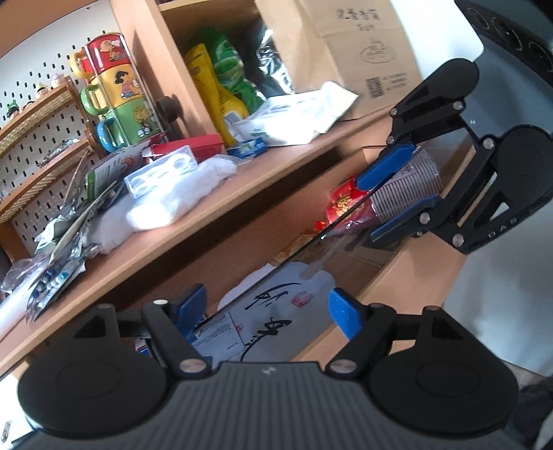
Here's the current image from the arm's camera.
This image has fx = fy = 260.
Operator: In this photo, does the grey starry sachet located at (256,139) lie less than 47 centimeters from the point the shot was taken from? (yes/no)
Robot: I can't spot any grey starry sachet.
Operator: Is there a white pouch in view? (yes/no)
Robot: Yes.
